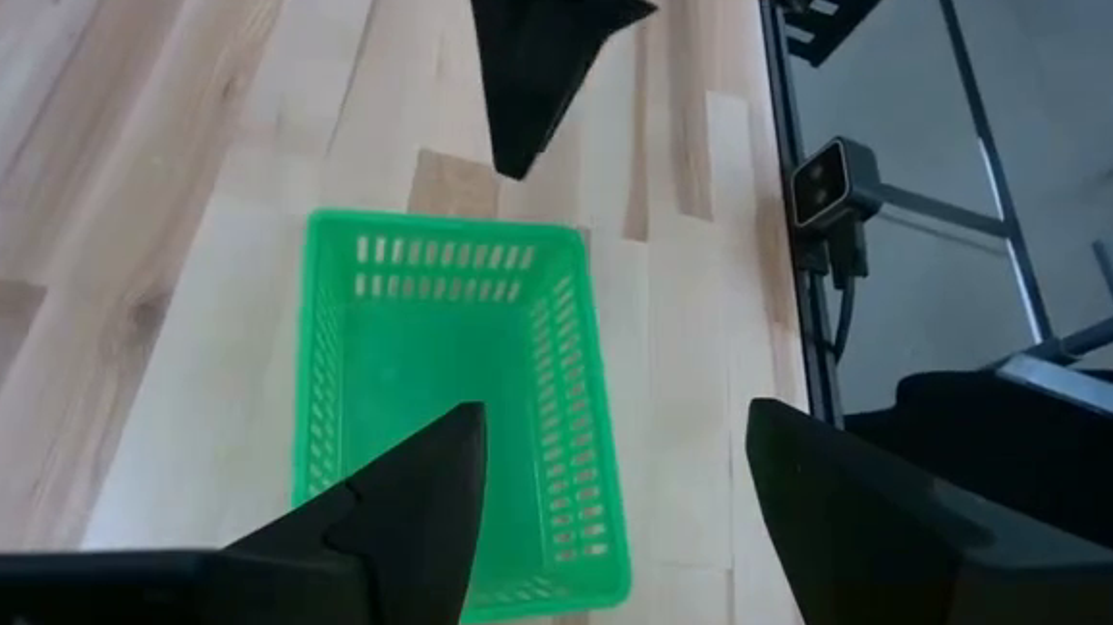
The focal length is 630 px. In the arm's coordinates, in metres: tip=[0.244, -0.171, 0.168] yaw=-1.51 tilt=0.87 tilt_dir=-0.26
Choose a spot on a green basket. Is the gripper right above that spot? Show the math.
Green basket: at (448, 315)
Where the gripper would land: (434, 546)
Offset right in the picture ≈ -0.004 m
Offset up in the picture ≈ 0.106 m
Picture right, in the arm's axes = (cos(yaw), sin(yaw)) = (cos(-1.51), sin(-1.51)) = (0.061, -0.998)
Picture up, in the arm's axes = (-sin(yaw), cos(yaw)) = (0.998, 0.061)
Move = offset right · picture right + offset up · picture up = -0.004 · (0.061, -0.998) + 0.106 · (0.998, 0.061) = (0.106, 0.010) m
Target = tip + move = (0.244, -0.171) + (0.106, 0.010) = (0.350, -0.161) m
Distance to move = √(0.106² + 0.010²) = 0.106 m
Lined up (within 0.02 m)? 0.106 ≥ 0.02, so no
